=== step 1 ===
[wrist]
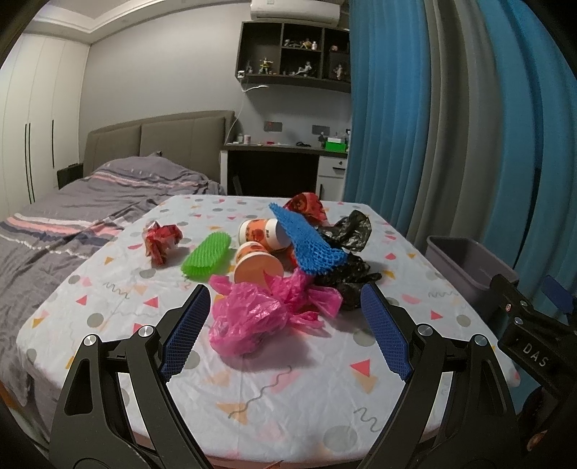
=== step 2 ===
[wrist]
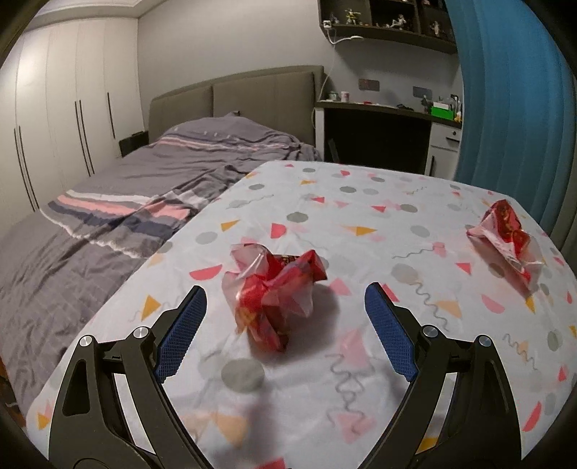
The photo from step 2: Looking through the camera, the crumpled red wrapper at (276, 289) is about 14.2 centimeters away.
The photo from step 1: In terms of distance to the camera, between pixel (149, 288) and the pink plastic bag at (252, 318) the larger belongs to pixel (149, 288).
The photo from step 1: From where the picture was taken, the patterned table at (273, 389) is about 18.2 centimeters away.
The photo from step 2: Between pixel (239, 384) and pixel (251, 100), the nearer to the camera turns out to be pixel (239, 384).
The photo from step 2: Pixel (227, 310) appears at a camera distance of 19.3 centimeters.
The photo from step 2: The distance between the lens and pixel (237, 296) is 13.0 centimeters.
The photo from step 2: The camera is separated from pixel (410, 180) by 45.8 centimeters.
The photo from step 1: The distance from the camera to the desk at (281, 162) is 173.2 centimeters.
